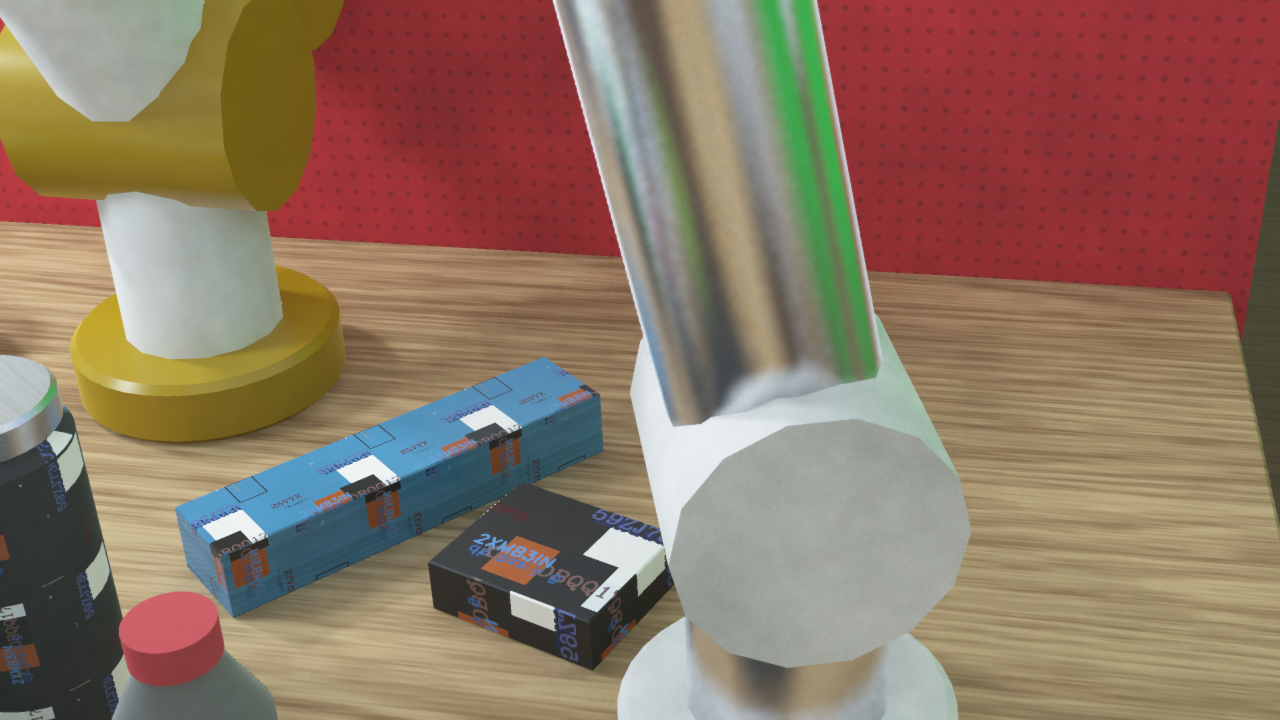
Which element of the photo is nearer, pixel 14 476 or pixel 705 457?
pixel 705 457

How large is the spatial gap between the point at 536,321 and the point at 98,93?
0.285m

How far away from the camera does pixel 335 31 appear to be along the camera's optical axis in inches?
38.89

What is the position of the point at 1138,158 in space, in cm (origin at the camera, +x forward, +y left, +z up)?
(93.2, -27.5, 11.1)

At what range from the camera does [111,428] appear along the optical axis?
2.856ft

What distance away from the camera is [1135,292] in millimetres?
965

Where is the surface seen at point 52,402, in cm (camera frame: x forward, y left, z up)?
(61.4, 21.4, -1.5)

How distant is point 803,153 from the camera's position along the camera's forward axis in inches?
19.28

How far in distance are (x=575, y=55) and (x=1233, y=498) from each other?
0.452 meters

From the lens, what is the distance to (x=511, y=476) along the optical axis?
81.0 centimetres

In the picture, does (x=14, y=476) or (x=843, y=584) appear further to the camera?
(x=14, y=476)

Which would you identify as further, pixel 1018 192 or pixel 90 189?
pixel 1018 192

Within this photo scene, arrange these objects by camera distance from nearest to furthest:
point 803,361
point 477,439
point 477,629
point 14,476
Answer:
point 803,361
point 14,476
point 477,629
point 477,439

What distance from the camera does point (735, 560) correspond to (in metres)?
0.533

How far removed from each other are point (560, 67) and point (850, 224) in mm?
482

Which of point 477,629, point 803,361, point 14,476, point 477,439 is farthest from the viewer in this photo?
point 477,439

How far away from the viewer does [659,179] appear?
19.22 inches

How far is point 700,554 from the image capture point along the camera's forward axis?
0.530 meters

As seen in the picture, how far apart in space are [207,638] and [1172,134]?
62.1cm

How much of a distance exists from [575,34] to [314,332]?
44.4 centimetres

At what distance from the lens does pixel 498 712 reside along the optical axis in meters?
0.683

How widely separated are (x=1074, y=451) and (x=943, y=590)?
0.303 metres

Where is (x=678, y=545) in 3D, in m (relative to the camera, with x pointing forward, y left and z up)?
(0.527, -0.012, -0.058)
